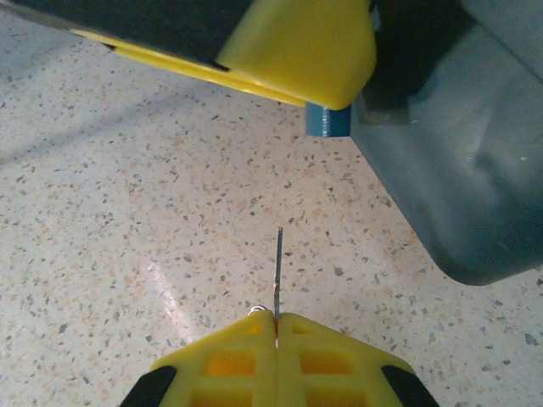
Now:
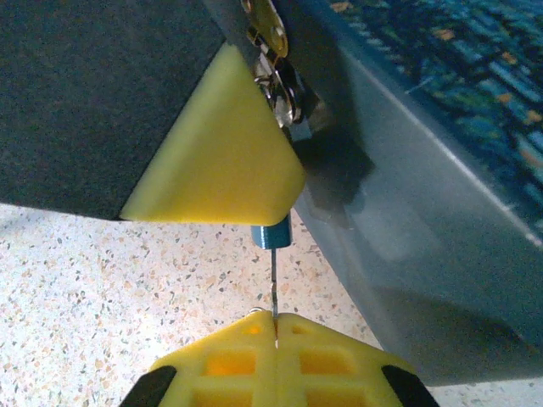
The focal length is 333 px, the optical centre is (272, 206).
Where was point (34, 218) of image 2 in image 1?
[58, 143]
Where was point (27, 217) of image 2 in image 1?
[51, 142]
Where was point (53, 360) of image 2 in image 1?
[83, 276]
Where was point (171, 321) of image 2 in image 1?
[201, 243]
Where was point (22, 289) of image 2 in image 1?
[49, 210]
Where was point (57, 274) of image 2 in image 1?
[83, 197]
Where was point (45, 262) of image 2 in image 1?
[71, 185]
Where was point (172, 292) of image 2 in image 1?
[202, 215]
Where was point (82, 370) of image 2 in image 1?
[112, 286]
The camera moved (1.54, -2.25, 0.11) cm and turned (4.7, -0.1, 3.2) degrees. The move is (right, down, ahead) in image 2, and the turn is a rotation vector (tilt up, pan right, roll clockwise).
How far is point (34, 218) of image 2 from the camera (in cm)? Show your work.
Same point in image 1: (58, 143)
Lens distortion: small
Without the rotation = (58, 143) rotated by (-4.7, 0.1, -3.2) degrees = (59, 183)
Shift in y = 183 - 218 = -35 px
Pixels from centre = 183 - 206 = -23 px
Depth = (focal length * move down - pixels from centre * move ahead) / shift = (333 * (-2.25) - (-23) * 0.11) / (-35) = (-749.25 - (-2.53)) / (-35) = -746.72 / (-35) = 21.3 cm
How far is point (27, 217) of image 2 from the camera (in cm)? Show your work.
Same point in image 1: (51, 142)
Lens distortion: small
Without the rotation = (51, 142) rotated by (-4.7, 0.1, -3.2) degrees = (52, 182)
Shift in y = 182 - 217 = -35 px
Pixels from centre = 182 - 206 = -24 px
Depth = (focal length * move down - pixels from centre * move ahead) / shift = (333 * (-2.25) - (-24) * 0.11) / (-35) = (-749.25 - (-2.64)) / (-35) = -746.61 / (-35) = 21.3 cm
